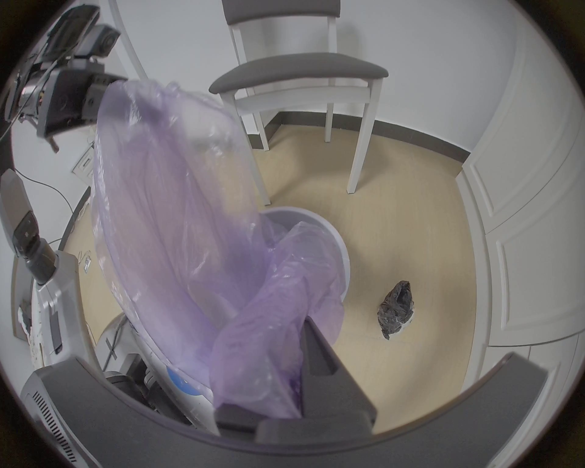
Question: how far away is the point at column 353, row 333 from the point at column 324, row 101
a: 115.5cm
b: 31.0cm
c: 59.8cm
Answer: c

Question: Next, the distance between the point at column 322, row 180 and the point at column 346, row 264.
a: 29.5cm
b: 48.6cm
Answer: b

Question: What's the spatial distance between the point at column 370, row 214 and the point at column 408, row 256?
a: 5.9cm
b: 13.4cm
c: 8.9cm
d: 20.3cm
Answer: d

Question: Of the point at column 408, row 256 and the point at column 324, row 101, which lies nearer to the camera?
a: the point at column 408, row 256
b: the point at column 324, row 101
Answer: b

